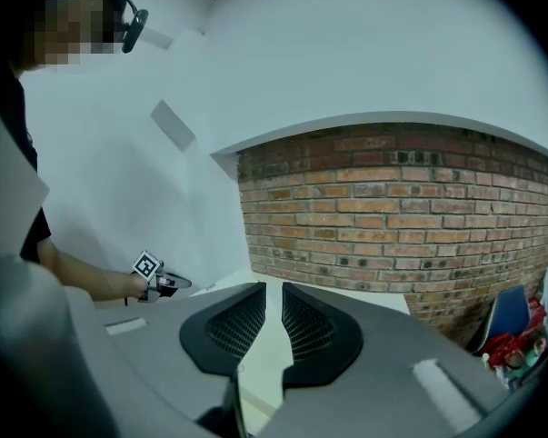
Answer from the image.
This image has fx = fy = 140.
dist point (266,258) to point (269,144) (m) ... 0.567
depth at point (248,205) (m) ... 0.703
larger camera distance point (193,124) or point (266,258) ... point (266,258)
